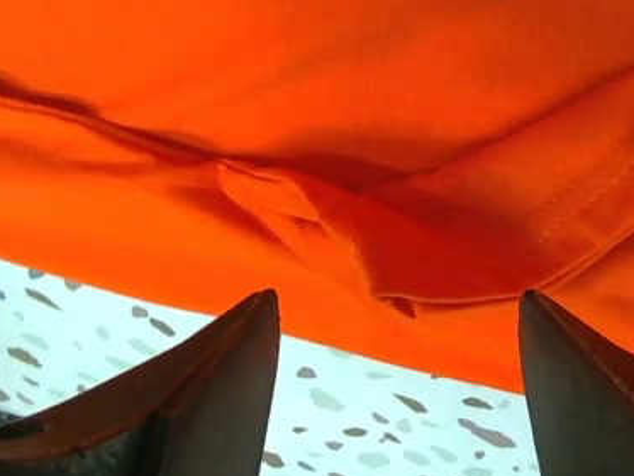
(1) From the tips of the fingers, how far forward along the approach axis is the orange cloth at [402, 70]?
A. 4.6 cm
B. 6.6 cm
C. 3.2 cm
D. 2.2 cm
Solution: B
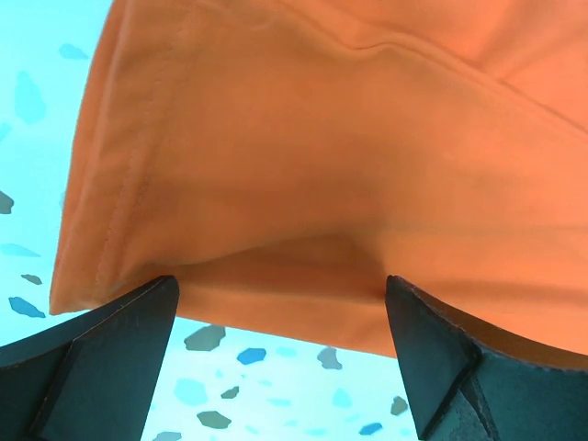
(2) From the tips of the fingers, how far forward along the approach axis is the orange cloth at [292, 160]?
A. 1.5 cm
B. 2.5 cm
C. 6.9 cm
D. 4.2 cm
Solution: B
